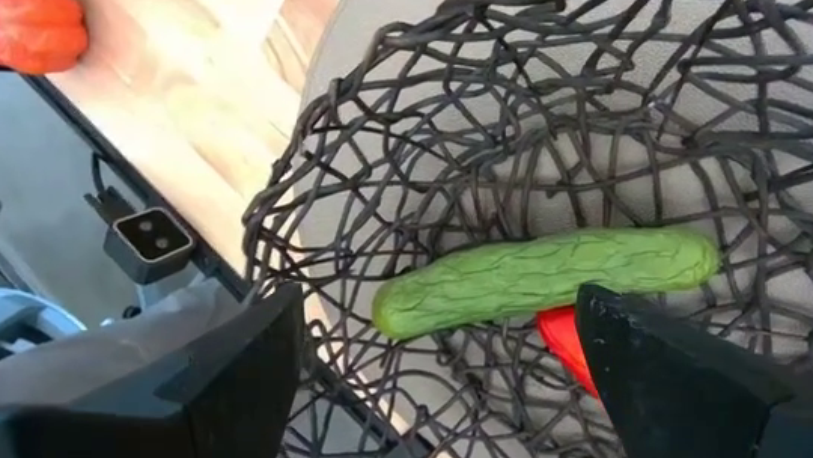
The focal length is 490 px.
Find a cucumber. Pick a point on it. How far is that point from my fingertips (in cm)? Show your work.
Where the fingertips would meet: at (447, 303), depth ≈ 10.9 cm
Cucumber: at (544, 282), depth ≈ 22.6 cm
Ahead = object depth - fingertip depth = 22.6 - 10.9 = 11.7 cm
Right of the fingertips ≈ 5.6 cm
Down from the fingertips ≈ 1.0 cm
Straight-line distance = √(ahead² + right² + down²) = √(11.7² + 5.6² + 1.0²) = 13.0 cm
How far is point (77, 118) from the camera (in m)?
0.41
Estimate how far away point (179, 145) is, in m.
0.37
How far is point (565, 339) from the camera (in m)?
0.24
